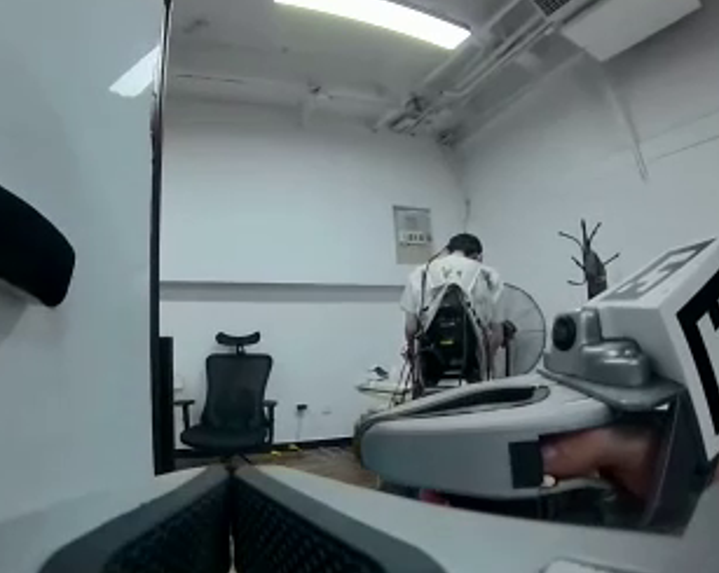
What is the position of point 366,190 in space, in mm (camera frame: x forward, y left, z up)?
(3292, -85, 878)

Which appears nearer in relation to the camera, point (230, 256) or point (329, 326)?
point (230, 256)

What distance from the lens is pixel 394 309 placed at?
10.950 ft

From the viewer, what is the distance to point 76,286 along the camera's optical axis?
9.99 inches

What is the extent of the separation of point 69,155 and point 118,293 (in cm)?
16.0

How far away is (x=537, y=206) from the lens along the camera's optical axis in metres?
3.177

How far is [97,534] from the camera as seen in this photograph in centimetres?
4.8

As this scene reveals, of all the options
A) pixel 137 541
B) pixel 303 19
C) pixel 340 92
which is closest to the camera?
pixel 137 541

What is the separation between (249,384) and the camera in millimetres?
2474

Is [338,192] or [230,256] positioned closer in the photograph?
[230,256]

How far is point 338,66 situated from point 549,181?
201.7cm

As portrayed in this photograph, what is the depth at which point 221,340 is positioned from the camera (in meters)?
2.583

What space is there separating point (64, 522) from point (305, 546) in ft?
0.182

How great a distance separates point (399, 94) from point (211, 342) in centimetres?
271.7

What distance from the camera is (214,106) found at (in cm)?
269.9

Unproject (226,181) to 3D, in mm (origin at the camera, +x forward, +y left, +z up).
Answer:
(2703, 1055, 891)

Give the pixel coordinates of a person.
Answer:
(446, 319)

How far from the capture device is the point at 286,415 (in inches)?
111.80
